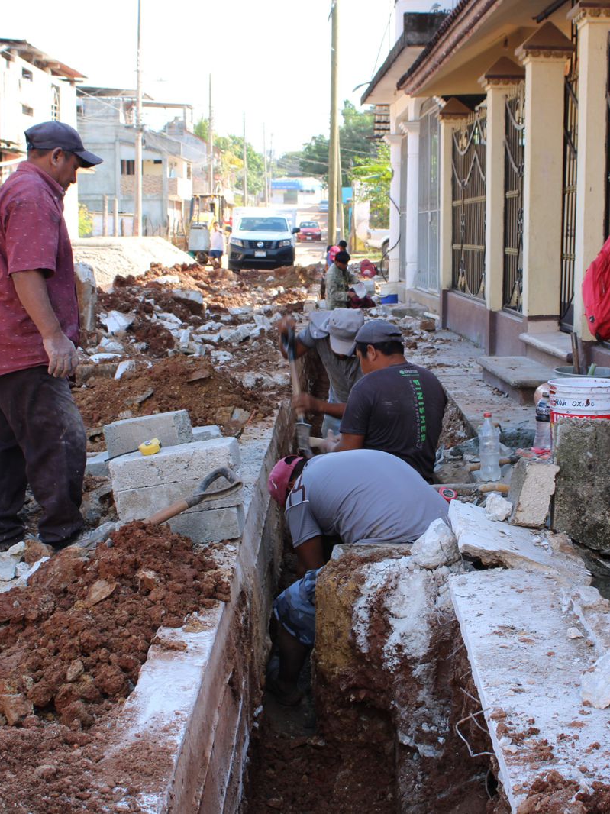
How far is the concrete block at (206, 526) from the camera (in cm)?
425.0
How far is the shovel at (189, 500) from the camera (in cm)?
411.3
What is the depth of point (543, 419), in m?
5.121
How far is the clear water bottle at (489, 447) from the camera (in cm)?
566.0
